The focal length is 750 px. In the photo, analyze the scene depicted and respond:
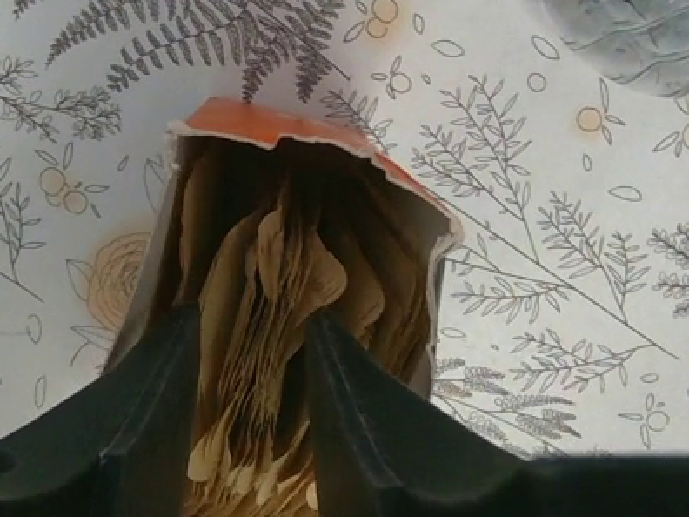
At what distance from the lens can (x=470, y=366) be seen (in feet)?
0.91

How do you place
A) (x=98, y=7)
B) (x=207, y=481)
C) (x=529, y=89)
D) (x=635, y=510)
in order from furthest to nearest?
(x=529, y=89), (x=98, y=7), (x=207, y=481), (x=635, y=510)

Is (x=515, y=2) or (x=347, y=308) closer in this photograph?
(x=347, y=308)

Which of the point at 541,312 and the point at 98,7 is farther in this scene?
the point at 541,312

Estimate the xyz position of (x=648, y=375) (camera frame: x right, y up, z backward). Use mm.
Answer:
(109, -42, -286)

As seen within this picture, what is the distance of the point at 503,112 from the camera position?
0.836ft

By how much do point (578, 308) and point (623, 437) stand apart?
0.180 ft

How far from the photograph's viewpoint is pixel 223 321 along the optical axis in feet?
0.49

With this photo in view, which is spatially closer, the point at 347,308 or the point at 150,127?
the point at 347,308

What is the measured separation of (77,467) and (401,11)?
20.4cm

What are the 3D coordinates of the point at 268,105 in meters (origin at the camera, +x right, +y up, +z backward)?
(-0.026, 0.051, -0.246)

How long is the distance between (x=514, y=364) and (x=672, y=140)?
0.309 ft

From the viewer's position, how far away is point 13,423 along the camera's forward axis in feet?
0.88

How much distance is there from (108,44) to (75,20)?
0.043 ft

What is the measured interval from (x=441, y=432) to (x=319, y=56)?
180 mm

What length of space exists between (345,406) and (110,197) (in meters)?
0.18

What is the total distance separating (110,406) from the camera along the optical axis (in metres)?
0.09

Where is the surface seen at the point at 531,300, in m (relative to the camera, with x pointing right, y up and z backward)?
(0.065, -0.014, -0.274)

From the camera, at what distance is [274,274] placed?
0.15 m

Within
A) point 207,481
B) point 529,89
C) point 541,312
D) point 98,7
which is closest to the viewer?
point 207,481

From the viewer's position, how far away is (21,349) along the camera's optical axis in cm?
26.1

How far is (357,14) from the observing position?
0.24 metres

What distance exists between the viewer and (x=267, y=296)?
0.15m
